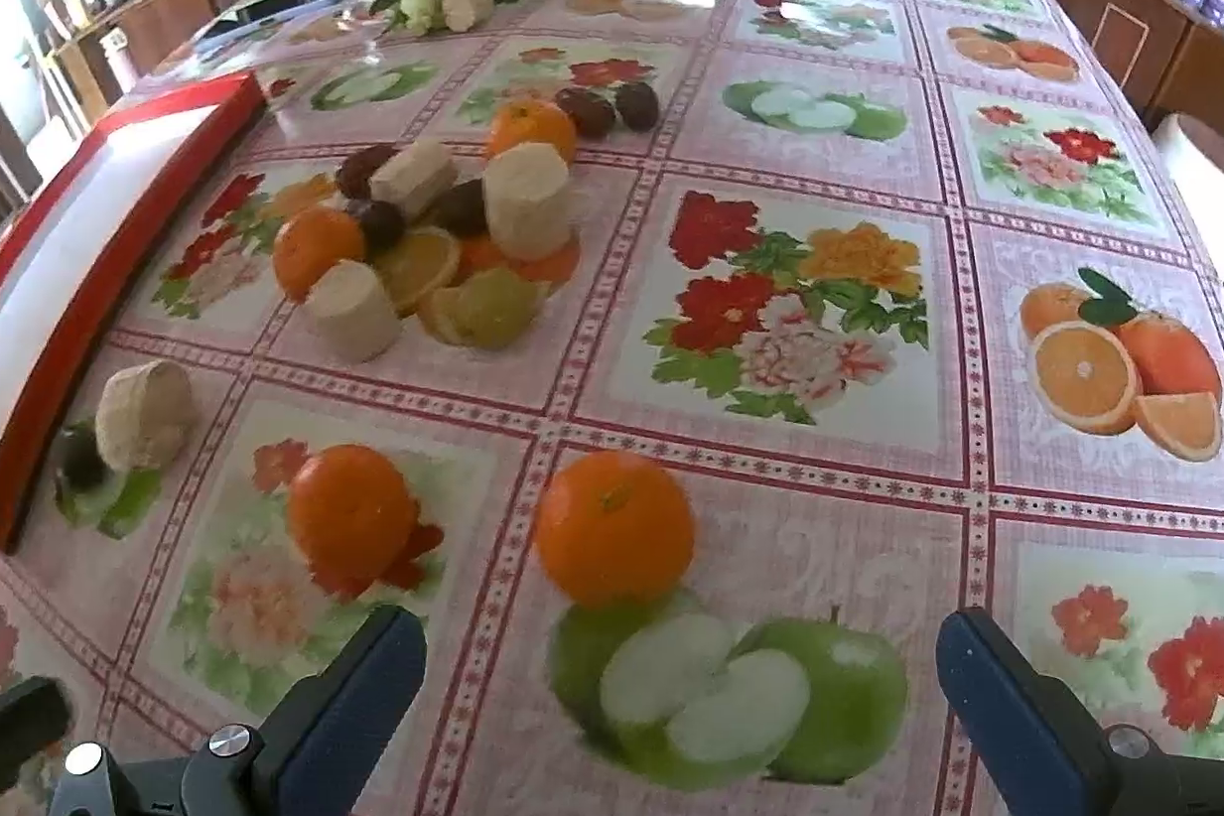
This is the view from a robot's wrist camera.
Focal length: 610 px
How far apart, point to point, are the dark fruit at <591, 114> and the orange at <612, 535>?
Approx. 18 cm.
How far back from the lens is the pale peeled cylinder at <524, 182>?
Approx. 17 cm.
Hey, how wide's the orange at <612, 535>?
Approx. 4 cm.
